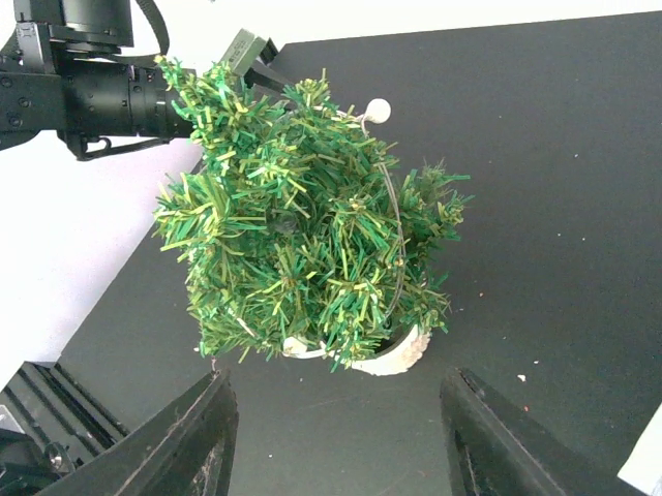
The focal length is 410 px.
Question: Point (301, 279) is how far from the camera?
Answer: Estimated at 20 cm.

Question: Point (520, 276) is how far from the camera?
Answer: Estimated at 38 cm.

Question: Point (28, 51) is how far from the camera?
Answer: Estimated at 27 cm.

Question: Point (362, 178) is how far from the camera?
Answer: Estimated at 21 cm.

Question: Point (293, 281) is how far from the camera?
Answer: Estimated at 19 cm.

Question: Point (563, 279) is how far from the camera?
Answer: Estimated at 37 cm.

